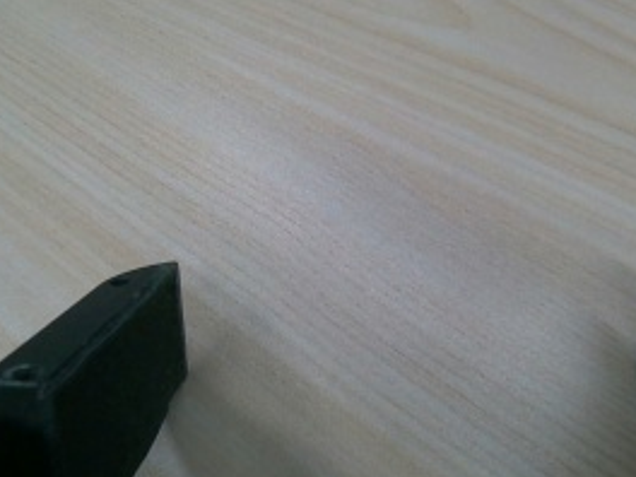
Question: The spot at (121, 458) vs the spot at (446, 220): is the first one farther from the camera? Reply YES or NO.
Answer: NO

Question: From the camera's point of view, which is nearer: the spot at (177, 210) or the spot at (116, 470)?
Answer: the spot at (116, 470)

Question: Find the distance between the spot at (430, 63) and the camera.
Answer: about 137mm

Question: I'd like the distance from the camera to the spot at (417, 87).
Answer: about 134mm

